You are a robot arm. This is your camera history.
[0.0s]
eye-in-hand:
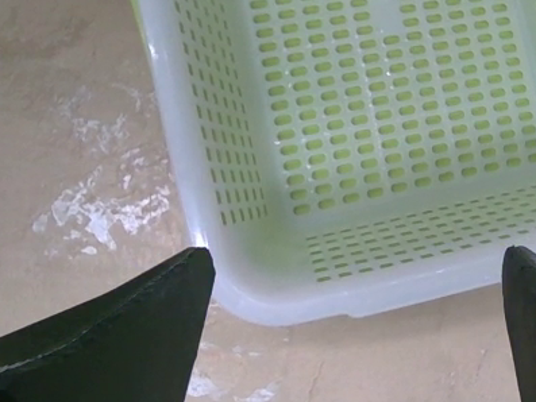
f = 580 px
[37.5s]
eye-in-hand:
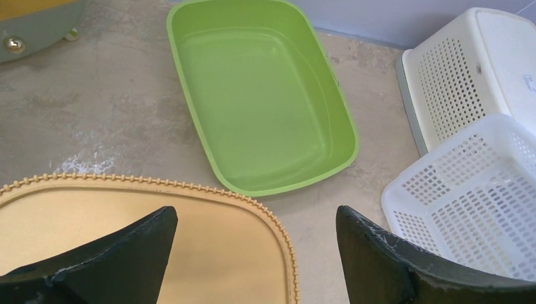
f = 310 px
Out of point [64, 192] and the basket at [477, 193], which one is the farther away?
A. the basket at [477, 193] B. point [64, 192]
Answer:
A
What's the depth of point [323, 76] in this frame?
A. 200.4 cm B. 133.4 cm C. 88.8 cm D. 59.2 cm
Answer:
D
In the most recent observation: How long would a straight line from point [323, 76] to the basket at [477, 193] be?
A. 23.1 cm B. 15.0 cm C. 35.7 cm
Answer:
C
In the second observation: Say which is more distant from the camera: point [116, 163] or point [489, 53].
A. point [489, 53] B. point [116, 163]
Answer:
A
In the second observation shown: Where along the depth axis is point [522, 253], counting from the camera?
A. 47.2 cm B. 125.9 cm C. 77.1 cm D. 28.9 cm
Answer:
A
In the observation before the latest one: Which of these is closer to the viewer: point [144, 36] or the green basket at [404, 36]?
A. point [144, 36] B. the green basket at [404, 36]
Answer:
A
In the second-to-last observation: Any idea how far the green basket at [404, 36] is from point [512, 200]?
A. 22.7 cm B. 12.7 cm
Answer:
B
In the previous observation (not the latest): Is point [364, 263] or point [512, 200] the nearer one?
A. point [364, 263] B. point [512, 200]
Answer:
A
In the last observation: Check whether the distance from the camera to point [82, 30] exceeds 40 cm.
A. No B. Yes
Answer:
B
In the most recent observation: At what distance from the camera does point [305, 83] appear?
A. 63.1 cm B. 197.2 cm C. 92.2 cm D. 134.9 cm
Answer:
A
